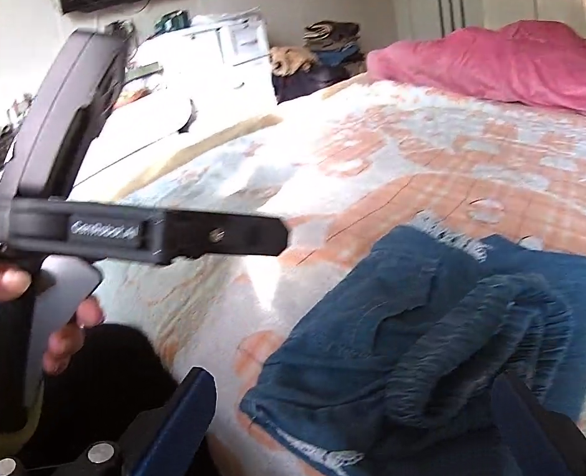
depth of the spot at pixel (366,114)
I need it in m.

0.755 meters

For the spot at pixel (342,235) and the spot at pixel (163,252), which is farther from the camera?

The spot at pixel (342,235)

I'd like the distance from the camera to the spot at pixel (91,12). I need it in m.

1.325 meters

